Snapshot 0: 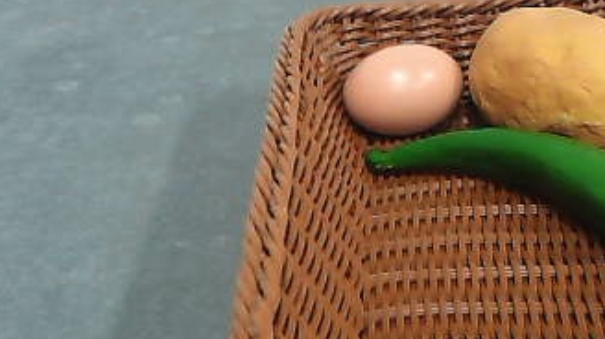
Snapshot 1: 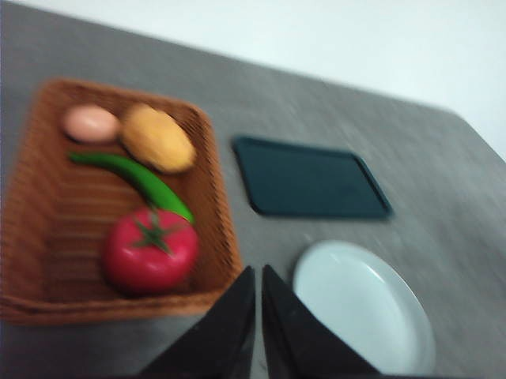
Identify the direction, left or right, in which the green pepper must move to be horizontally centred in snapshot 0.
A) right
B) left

B

